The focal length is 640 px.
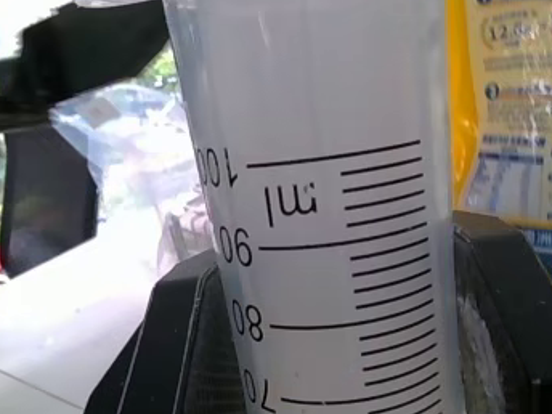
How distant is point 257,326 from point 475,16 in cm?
32.2

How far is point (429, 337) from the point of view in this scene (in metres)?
0.081

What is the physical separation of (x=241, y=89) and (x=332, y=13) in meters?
0.013

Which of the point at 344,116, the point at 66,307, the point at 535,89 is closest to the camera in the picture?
the point at 344,116

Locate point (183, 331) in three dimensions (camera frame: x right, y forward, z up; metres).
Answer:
(-0.011, 0.075, -0.015)

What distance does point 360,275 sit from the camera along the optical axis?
7.6cm

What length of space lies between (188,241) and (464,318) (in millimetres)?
417

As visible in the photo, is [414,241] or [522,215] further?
[522,215]

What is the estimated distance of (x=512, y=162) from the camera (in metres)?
0.362

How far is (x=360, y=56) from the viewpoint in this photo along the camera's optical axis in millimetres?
73

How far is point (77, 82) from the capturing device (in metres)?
0.197

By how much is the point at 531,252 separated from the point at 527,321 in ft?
0.045

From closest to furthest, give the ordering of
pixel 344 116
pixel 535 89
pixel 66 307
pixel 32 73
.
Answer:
1. pixel 344 116
2. pixel 32 73
3. pixel 535 89
4. pixel 66 307

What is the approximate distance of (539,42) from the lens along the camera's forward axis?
0.342m

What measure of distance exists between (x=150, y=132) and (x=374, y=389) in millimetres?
531

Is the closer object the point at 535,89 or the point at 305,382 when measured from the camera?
the point at 305,382

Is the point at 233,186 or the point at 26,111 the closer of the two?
the point at 233,186

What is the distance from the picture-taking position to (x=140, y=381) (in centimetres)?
6.7

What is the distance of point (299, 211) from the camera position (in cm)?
7.5

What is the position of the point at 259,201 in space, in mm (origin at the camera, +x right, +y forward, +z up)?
(-2, 77, 1)

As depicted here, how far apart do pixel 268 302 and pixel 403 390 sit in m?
0.021

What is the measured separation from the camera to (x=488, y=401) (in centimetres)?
7.5

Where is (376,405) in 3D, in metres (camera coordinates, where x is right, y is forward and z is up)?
(0.013, 0.079, -0.025)
